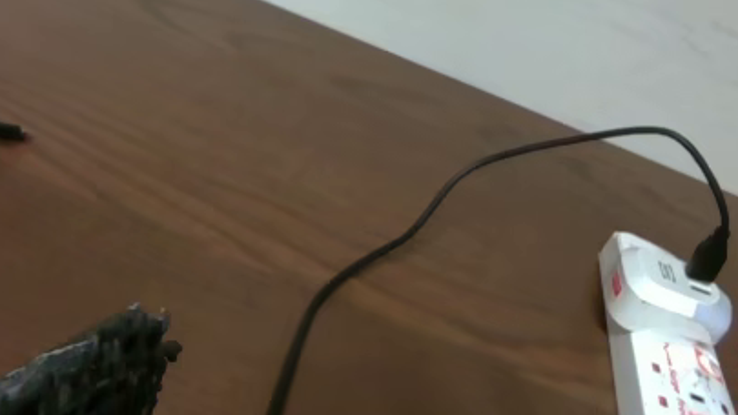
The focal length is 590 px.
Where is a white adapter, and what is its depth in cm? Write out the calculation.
Pixel: (667, 310)
Opposite edges: (613, 361), (712, 348)
Size in pixels = sqrt((712 - 613)^2 + (361 - 348)^2) = 100 px
Real size: about 5.7 cm
Depth = focal length * real size / size in pixels = 590 * 5.7 / 100 = 33.6 cm
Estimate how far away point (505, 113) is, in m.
0.58
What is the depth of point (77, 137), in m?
0.36
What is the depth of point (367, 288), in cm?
33.3
